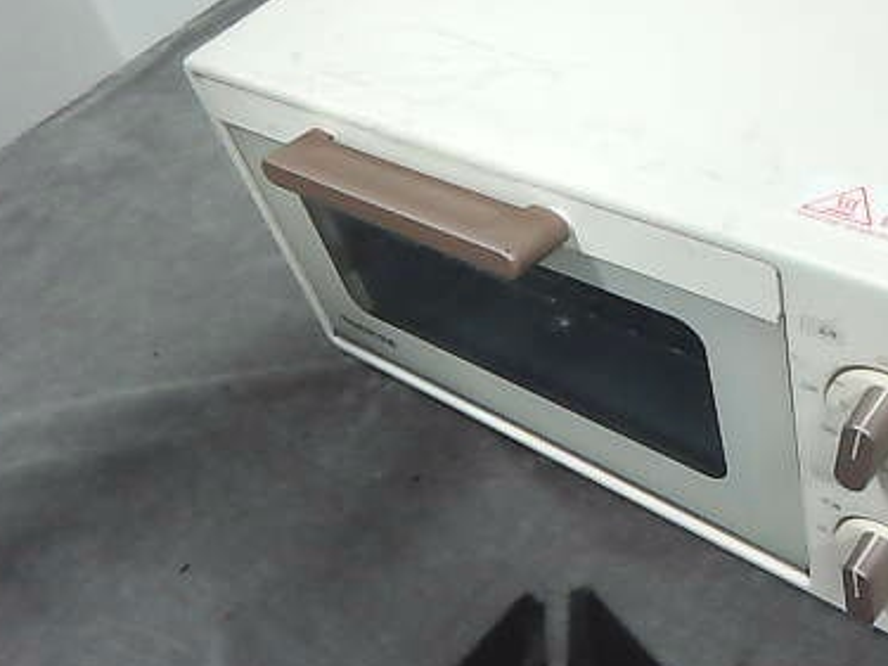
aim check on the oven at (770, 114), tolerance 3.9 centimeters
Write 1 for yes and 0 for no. 0
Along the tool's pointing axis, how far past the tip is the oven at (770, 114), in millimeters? 246 millimeters
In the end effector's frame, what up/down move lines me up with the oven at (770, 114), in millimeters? up 25 millimeters
